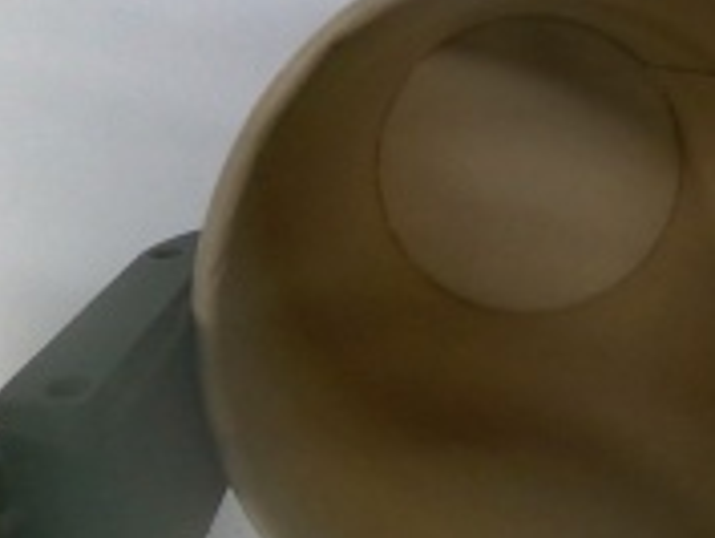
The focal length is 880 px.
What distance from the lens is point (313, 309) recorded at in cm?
10.6

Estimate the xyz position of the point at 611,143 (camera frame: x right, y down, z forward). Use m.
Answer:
(0.045, -0.022, 0.149)

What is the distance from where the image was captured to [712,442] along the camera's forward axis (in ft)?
0.320

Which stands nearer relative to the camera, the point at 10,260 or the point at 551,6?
the point at 551,6

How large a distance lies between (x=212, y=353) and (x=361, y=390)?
0.109 feet

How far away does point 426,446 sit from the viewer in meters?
0.107

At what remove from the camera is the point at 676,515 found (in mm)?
93

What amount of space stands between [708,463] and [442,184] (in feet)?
0.249

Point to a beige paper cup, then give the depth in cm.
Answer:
(583, 345), 14.5 cm

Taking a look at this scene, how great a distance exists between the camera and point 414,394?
11.8 centimetres

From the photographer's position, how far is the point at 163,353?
7.6 centimetres

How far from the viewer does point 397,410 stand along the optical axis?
11.1 cm

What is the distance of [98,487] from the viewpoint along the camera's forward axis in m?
0.069

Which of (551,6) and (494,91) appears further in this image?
(494,91)

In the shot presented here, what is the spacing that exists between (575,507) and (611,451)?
0.048ft

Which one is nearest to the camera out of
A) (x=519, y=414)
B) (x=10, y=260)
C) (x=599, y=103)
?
(x=519, y=414)

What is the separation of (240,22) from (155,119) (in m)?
0.023

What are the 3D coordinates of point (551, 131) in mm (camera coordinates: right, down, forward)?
(34, -24, 149)
